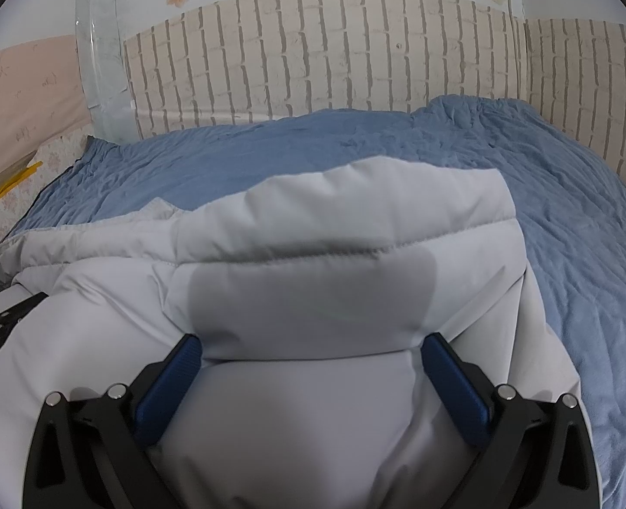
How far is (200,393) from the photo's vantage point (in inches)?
3.59

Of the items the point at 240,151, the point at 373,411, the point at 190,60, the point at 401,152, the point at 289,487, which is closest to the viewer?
the point at 289,487

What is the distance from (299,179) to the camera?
0.10 m

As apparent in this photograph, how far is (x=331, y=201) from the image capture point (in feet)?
0.31

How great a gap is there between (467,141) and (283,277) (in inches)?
29.00

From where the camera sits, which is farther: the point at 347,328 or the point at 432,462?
the point at 347,328

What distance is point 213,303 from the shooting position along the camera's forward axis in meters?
0.10

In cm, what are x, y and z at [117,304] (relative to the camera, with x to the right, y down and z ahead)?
(-9.8, 2.4, 10.6)

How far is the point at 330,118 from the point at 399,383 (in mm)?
896

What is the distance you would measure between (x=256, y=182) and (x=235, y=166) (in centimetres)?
13.6

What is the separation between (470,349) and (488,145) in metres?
0.72

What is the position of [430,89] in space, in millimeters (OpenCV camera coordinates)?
(477, -675, 860)

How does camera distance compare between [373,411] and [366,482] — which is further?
[373,411]

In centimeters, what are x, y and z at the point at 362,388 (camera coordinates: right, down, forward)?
(2.0, 5.3, 9.6)

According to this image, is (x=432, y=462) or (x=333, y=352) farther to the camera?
(x=333, y=352)

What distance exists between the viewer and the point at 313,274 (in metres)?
0.10

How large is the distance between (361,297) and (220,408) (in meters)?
0.07

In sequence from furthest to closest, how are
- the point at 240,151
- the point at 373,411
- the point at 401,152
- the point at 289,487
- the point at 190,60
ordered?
the point at 190,60, the point at 240,151, the point at 401,152, the point at 373,411, the point at 289,487

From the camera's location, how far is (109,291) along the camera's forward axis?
107mm

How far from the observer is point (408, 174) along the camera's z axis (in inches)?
3.78

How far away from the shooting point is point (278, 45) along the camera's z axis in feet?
2.63

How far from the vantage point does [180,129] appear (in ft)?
3.33

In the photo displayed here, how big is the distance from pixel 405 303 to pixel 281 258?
0.166 ft
